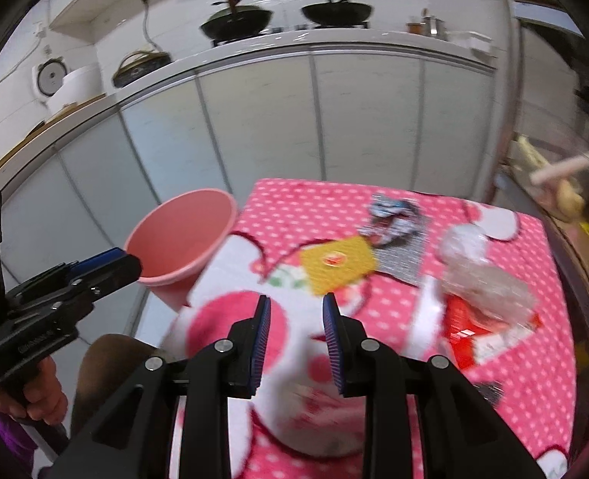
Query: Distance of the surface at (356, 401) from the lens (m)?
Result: Somewhere near 0.16 metres.
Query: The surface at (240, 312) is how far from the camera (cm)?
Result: Looks like 24 centimetres.
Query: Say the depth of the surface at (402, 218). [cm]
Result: Depth: 24 centimetres.
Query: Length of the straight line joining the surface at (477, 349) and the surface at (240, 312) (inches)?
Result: That's roughly 9 inches.
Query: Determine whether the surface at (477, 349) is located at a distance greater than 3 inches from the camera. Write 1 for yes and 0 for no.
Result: 1
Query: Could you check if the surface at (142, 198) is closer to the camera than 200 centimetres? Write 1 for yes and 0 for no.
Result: 1
